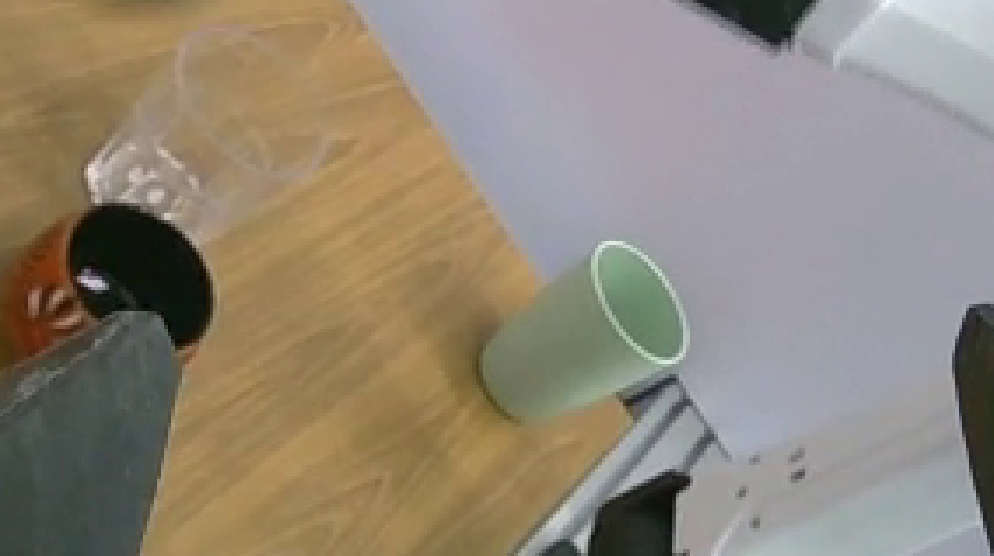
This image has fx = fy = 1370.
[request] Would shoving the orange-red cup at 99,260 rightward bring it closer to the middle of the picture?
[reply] yes
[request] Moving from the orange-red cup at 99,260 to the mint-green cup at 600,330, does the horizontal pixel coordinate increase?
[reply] yes
